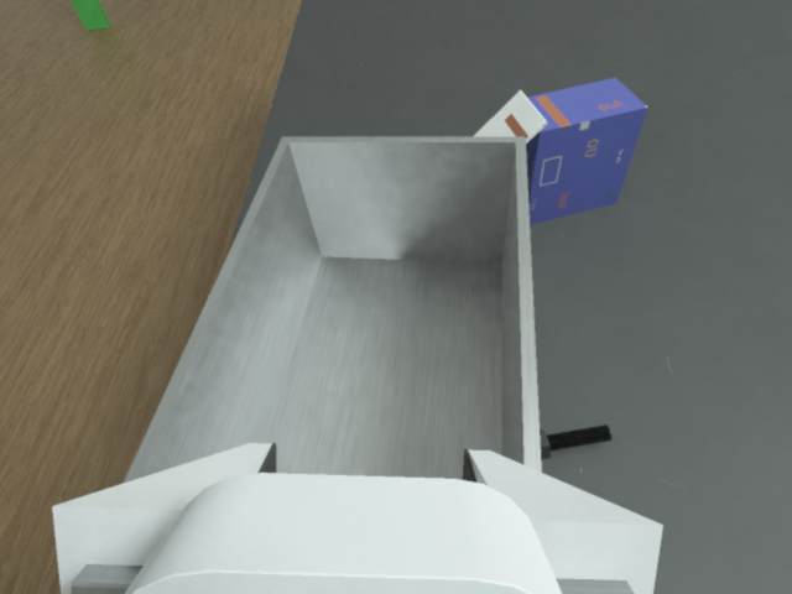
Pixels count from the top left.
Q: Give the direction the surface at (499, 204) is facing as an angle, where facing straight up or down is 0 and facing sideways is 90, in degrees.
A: 90
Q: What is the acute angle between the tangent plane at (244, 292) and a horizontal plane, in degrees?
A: 90
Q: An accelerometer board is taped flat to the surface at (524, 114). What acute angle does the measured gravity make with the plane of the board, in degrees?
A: 50
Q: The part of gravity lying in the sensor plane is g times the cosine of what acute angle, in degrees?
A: 51
